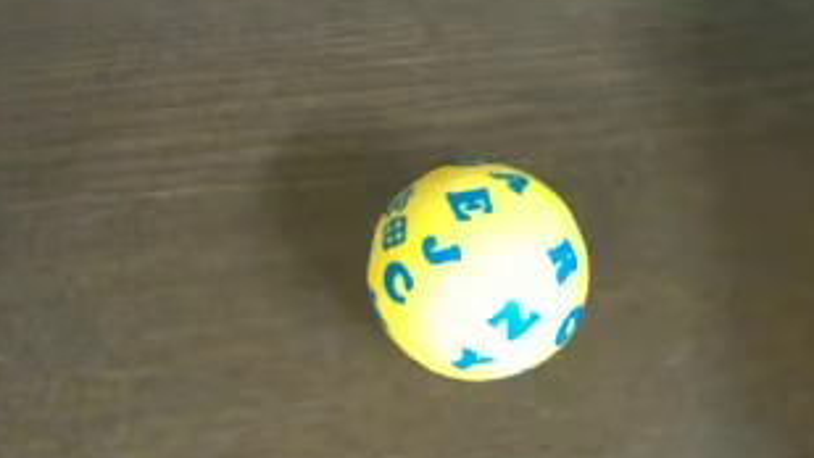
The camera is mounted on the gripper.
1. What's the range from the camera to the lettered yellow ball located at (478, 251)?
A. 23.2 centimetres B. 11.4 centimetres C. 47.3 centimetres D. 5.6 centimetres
A
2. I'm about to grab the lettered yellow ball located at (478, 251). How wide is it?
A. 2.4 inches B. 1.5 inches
A
